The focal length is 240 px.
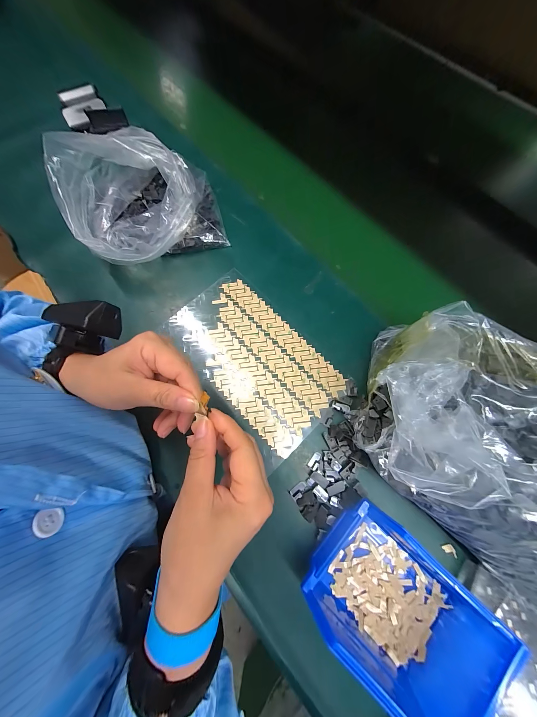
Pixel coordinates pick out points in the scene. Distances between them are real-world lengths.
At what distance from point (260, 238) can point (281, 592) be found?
0.472m

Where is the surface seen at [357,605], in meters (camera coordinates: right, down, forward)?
(0.092, 0.255, 0.244)

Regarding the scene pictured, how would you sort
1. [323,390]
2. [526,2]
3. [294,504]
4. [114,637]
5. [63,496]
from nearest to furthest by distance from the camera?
[63,496] < [114,637] < [294,504] < [323,390] < [526,2]

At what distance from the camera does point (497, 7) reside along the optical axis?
2.315 ft

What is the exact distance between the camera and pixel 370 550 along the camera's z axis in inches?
10.15

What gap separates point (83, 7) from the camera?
1.858ft

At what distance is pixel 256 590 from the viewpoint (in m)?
0.253

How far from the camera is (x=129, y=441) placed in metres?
0.244

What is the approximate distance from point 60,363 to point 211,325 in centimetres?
17.6

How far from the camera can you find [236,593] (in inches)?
9.71

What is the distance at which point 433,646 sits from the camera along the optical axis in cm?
22.8

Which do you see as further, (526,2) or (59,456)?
(526,2)

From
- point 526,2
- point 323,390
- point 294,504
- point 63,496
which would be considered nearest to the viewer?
point 63,496

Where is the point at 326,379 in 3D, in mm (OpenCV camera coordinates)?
(78, 28, 316)

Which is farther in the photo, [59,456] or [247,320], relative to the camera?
[247,320]

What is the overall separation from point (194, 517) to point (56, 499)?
97 millimetres

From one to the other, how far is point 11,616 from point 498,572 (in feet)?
1.254

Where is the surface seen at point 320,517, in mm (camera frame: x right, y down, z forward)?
(58, 179, 266)

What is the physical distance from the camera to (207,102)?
489 millimetres

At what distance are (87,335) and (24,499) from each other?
124mm

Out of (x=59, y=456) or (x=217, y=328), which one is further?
(x=217, y=328)

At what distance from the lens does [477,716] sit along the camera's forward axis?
0.175 metres

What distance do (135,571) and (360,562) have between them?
0.221m
